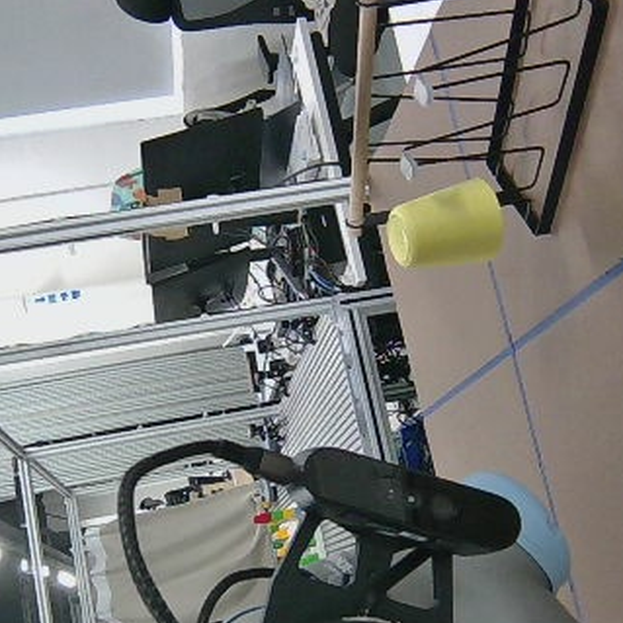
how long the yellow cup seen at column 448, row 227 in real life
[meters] Maybe 0.101 m.
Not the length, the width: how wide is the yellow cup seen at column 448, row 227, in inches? Maybe 2.5 in.
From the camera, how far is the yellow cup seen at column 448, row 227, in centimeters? It's 79.5 cm away.
